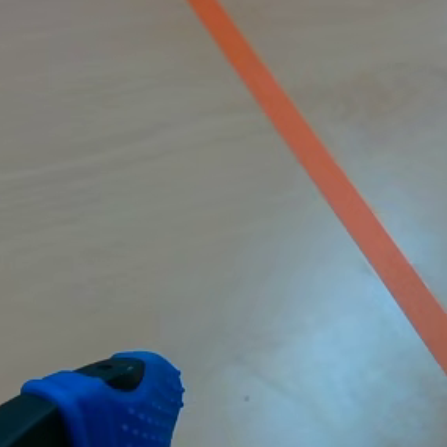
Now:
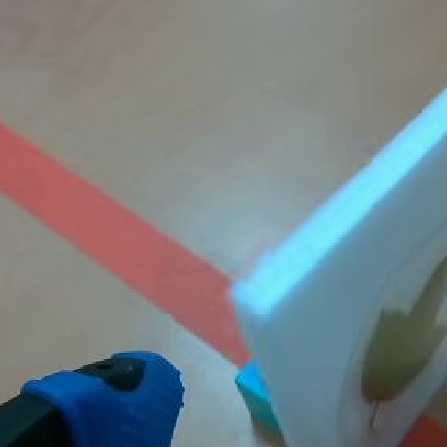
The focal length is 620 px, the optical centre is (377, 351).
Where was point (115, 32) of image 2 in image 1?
[406, 119]
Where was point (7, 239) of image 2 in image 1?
[320, 211]
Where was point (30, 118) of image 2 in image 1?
[348, 151]
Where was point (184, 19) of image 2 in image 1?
[446, 125]
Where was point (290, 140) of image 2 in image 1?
out of view
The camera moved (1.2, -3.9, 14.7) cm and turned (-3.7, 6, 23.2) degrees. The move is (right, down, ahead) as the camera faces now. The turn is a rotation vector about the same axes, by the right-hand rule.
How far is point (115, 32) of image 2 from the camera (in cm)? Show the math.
Match in image 1: (406, 119)
Lens distortion: too large to triangulate
Estimated depth ≈ 22.5 cm
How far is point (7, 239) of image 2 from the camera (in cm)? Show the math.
Match in image 1: (320, 211)
Lens distortion: too large to triangulate
Estimated depth ≈ 18.1 cm
